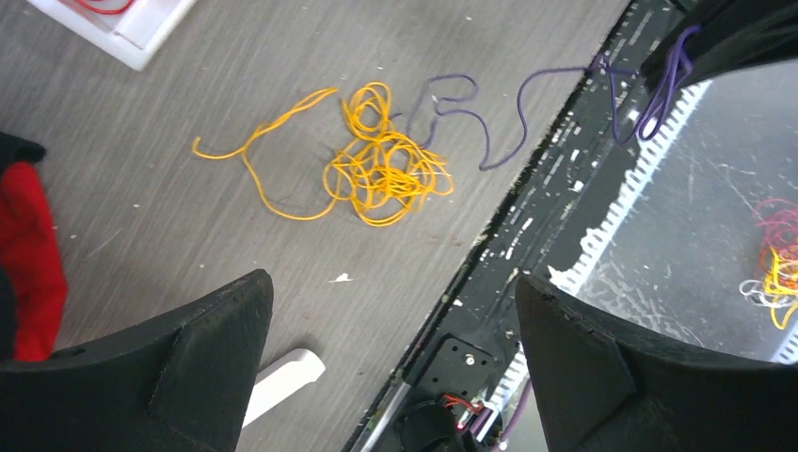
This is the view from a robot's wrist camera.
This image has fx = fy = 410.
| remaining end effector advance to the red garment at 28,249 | 110 millimeters |
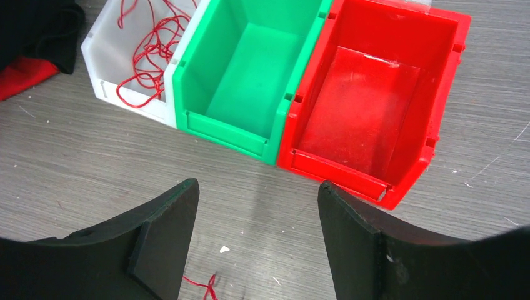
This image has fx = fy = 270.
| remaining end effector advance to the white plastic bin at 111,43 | 221 millimeters |
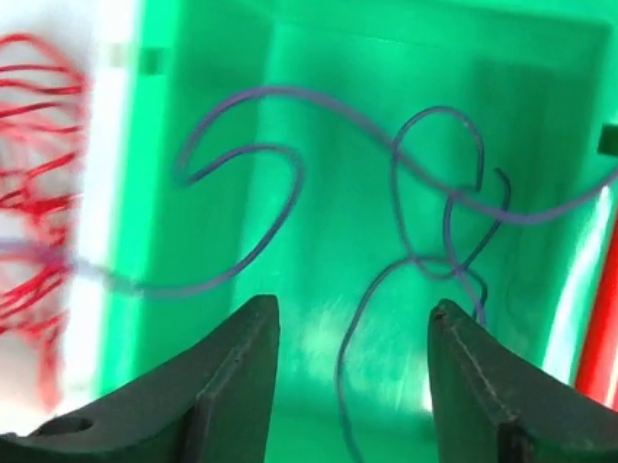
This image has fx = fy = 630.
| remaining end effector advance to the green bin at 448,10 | 61 millimeters |
